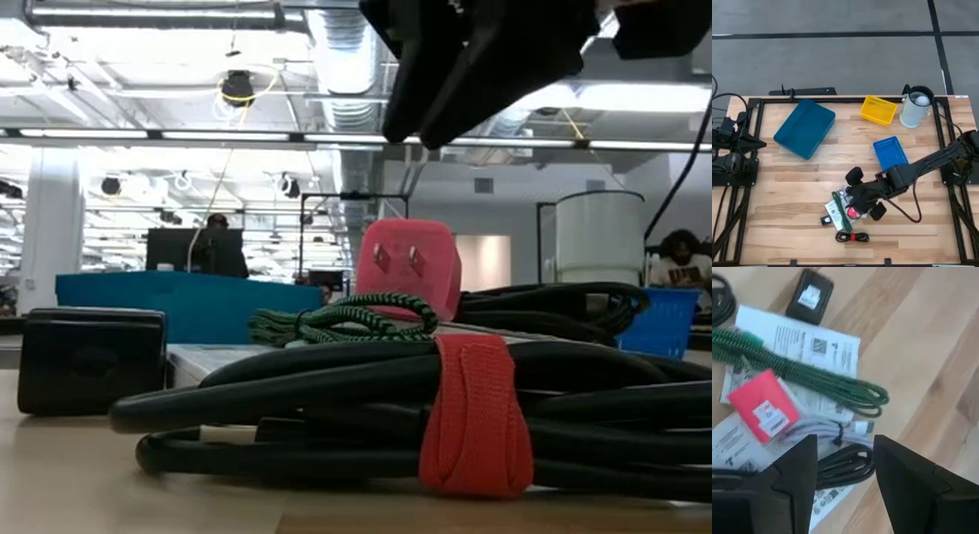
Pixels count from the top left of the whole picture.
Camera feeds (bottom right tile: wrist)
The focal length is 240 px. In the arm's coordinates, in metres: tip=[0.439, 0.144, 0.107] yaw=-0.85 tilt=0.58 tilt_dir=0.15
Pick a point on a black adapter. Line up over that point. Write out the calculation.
Black adapter: pixel (809, 296)
Going straight down, the gripper lands at: (791, 437)
Offset right in the image ≈ 0.005 m
Offset up in the image ≈ 0.119 m
Image right, in the arm's axes = (cos(yaw), sin(yaw)) = (cos(-0.85), sin(-0.85)) = (0.660, -0.751)
Image up, in the arm's axes = (-sin(yaw), cos(yaw)) = (0.751, 0.660)
Move = offset right × image right + offset up × image up = 0.005 × (0.660, -0.751) + 0.119 × (0.751, 0.660) = (0.093, 0.075) m
Target = tip + move = (0.439, 0.144) + (0.093, 0.075) = (0.532, 0.219) m
Length of the move = √(0.093² + 0.075²) = 0.119 m
Lined up to begin with (within 0.02 m)? 0.119 ≥ 0.02, so no
